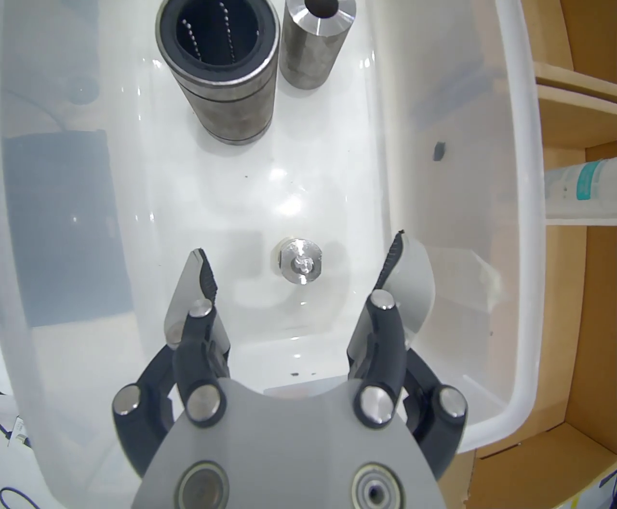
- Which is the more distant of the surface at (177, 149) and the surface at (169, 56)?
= surface at (177, 149)
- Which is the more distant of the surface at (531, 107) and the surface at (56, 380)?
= surface at (56, 380)
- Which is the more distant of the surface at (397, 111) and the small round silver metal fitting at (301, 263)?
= surface at (397, 111)
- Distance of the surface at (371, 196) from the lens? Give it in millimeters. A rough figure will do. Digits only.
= 177
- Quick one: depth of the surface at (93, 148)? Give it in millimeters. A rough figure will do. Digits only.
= 145
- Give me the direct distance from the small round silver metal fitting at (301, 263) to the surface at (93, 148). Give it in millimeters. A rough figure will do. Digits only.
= 159
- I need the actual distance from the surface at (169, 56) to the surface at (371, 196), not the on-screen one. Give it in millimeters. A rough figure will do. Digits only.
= 145
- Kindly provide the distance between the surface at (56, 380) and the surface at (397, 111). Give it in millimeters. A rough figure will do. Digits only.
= 321
